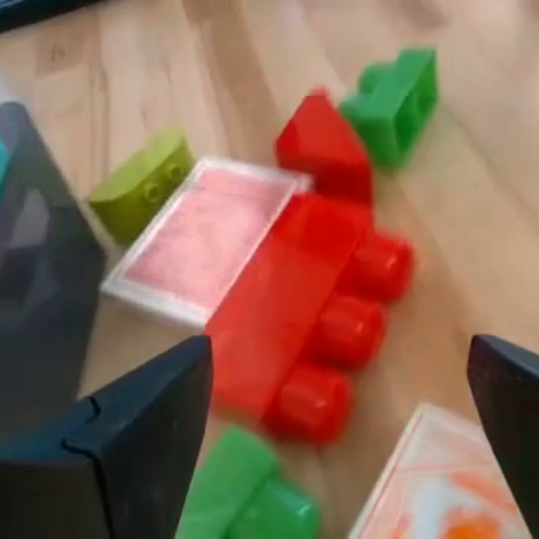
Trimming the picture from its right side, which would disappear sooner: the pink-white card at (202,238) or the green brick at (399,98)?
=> the green brick
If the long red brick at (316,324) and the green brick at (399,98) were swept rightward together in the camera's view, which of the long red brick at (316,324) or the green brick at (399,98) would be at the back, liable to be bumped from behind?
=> the long red brick
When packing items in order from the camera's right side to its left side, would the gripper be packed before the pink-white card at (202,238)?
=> yes
